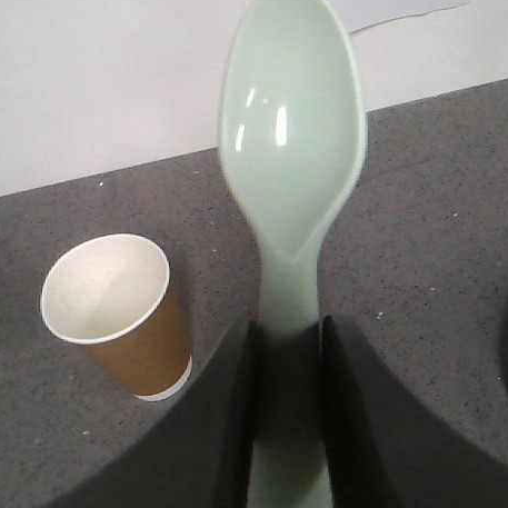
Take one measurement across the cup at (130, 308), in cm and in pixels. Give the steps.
Real span ≈ 7.9 cm
Edges: (93, 358), (167, 260)
Apparent span = √((167 - 93)² + (358 - 260)²) = 123 px
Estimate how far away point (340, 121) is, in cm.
11.6
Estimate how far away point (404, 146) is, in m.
0.62
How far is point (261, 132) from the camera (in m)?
0.12
